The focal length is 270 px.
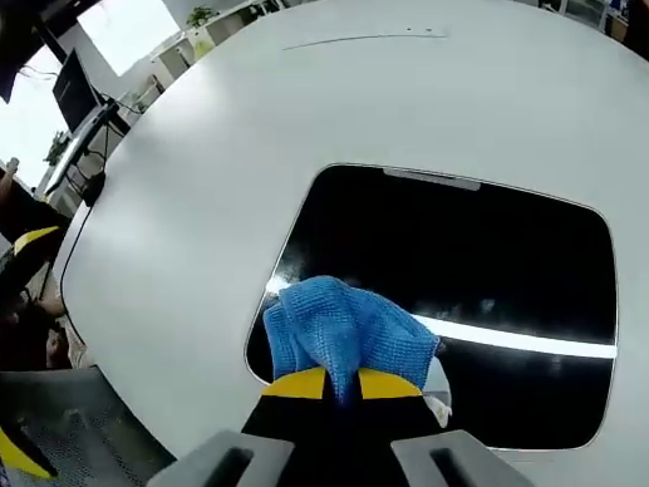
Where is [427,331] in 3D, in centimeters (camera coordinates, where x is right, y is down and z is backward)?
(4.7, 4.0, -11.0)

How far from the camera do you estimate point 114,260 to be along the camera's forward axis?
0.256 metres

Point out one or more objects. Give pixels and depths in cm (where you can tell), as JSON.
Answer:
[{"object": "blue cleaning cloth", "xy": [338, 329], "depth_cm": 10.6}, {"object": "big white oval table", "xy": [225, 134], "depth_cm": 29.1}, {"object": "bright ceiling light strip", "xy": [514, 338], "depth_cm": 11.0}, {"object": "dark rectangular mirror", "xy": [476, 272]}]

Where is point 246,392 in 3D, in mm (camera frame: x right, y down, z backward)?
(-50, 95, -144)

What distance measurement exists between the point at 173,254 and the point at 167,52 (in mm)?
4936

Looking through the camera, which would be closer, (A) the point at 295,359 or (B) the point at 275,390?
(B) the point at 275,390

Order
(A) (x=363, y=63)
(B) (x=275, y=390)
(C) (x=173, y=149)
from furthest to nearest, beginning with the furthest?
(C) (x=173, y=149) > (A) (x=363, y=63) > (B) (x=275, y=390)

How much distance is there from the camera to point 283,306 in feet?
0.405

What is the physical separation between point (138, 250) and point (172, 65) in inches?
191.32

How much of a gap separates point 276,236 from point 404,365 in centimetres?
12.7

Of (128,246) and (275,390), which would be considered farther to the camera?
(128,246)

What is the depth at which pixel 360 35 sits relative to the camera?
352mm

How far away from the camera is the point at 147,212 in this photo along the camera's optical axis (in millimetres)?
272

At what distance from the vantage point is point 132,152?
1.346 feet

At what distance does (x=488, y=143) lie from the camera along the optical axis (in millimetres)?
177

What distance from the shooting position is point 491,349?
0.112m

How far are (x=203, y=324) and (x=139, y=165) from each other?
0.348 meters

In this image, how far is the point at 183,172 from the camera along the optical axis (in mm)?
281
